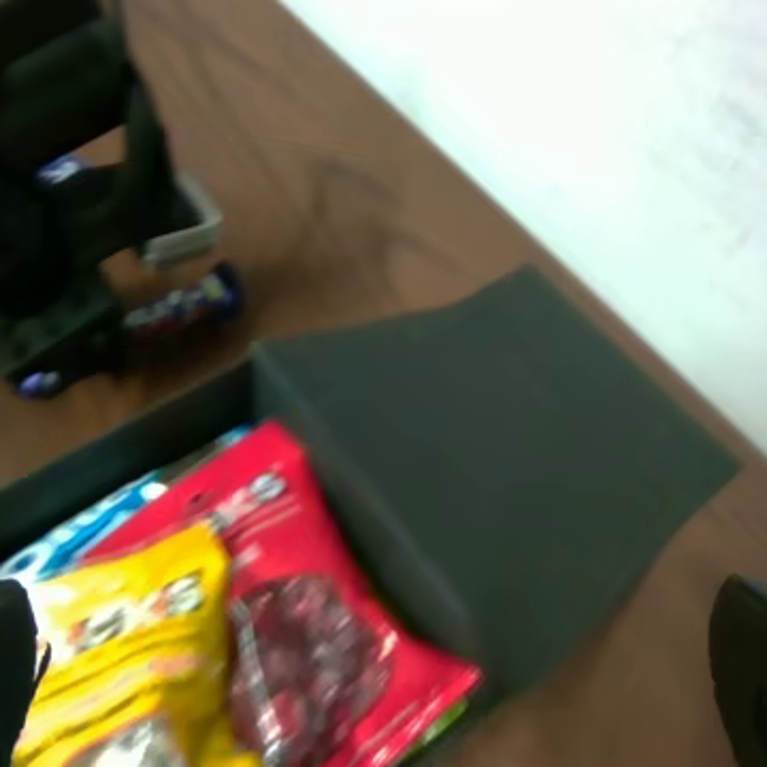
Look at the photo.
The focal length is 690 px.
What movement along the gripper's own three axes takes its tips to the yellow snack packet in cm? Number only. Count right and up and forward as positive.

(-8.7, -14.3, 11.0)

